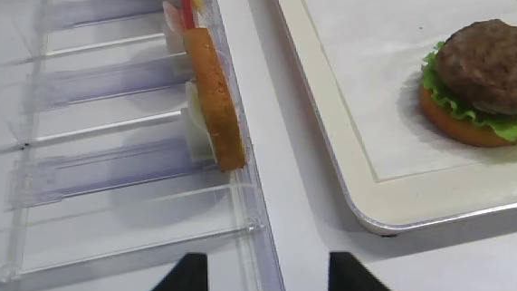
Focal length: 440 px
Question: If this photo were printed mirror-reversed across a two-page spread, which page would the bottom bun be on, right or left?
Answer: Left.

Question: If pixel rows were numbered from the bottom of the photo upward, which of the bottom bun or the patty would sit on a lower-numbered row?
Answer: The bottom bun.

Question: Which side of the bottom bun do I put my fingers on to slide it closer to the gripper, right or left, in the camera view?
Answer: Right.

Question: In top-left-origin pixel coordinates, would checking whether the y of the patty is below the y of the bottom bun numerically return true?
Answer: Yes.

